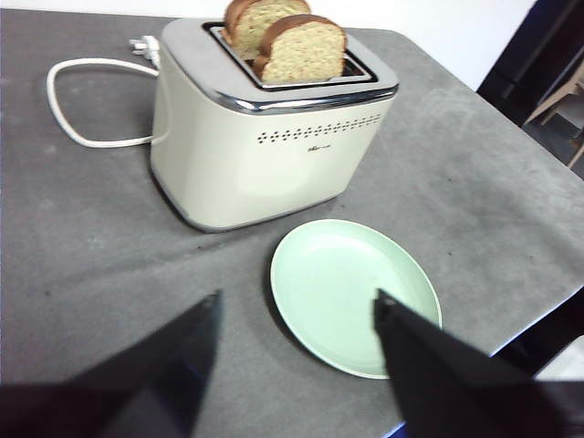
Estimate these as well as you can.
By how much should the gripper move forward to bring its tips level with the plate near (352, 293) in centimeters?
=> 29.8
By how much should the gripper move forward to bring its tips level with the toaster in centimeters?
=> 26.8
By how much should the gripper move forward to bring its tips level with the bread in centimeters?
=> 31.8
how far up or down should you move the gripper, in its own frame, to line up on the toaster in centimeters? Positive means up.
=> +1.0
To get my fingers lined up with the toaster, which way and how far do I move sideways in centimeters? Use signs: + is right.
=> -3.2
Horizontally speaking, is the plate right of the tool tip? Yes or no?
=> Yes.
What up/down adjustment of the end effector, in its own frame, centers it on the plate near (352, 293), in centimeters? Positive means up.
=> -17.3
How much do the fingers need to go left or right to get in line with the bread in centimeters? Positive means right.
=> +0.7
